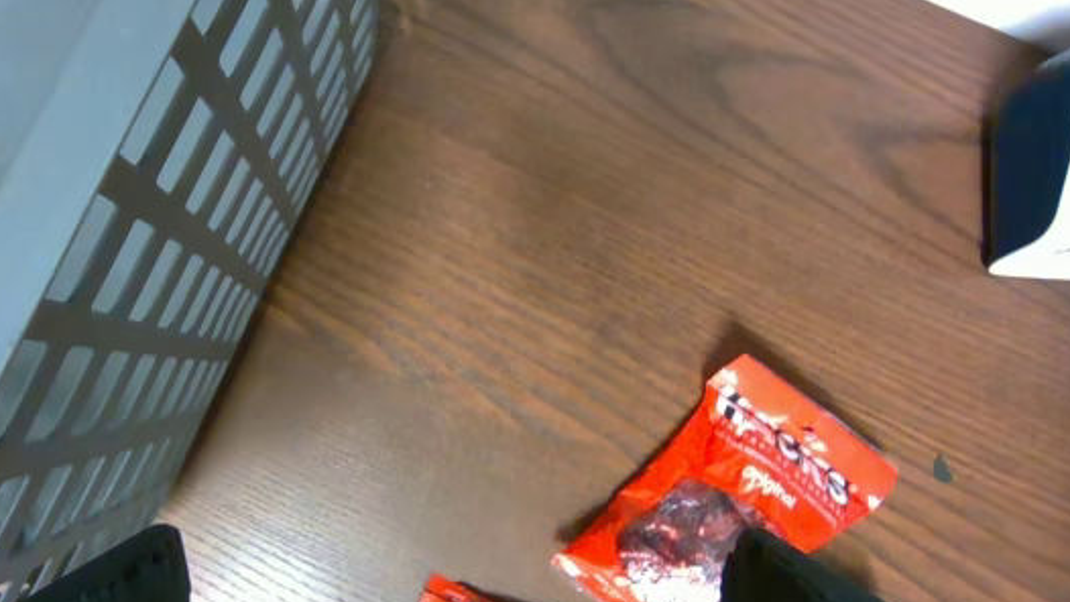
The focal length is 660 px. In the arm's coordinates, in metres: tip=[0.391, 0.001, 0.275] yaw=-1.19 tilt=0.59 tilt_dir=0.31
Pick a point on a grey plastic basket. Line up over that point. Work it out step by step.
Grey plastic basket: pixel (141, 157)
Spot straight below the gripper: (423, 456)
Error right in the image: about -0.071 m
Error up in the image: about 0.082 m
Image right, in the arm's axes = (cos(yaw), sin(yaw)) = (cos(-1.19), sin(-1.19)) = (0.372, -0.928)
Image up, in the arm's axes = (-sin(yaw), cos(yaw)) = (0.928, 0.372)
Move = error right * image right + error up * image up = -0.071 * (0.372, -0.928) + 0.082 * (0.928, 0.372) = (0.050, 0.096) m
New position = tip + move = (0.391, 0.001) + (0.050, 0.096) = (0.441, 0.097) m
Length of the move = sqrt(0.050^2 + 0.096^2) = 0.108 m
Lined up to begin with (within 0.02 m)? 0.108 >= 0.02, so no
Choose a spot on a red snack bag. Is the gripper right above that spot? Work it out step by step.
Red snack bag: pixel (763, 464)
Spot straight below the gripper: (423, 456)
Error right in the image: about 0.179 m
Error up in the image: about -0.002 m
Image right, in the arm's axes = (cos(yaw), sin(yaw)) = (cos(-1.19), sin(-1.19)) = (0.372, -0.928)
Image up, in the arm's axes = (-sin(yaw), cos(yaw)) = (0.928, 0.372)
Move = error right * image right + error up * image up = 0.179 * (0.372, -0.928) + (-0.002) * (0.928, 0.372) = (0.065, -0.167) m
New position = tip + move = (0.391, 0.001) + (0.065, -0.167) = (0.456, -0.166) m
Length of the move = sqrt(0.065^2 + (-0.167)^2) = 0.179 m
Lined up (within 0.02 m)? 0.179 >= 0.02, so no
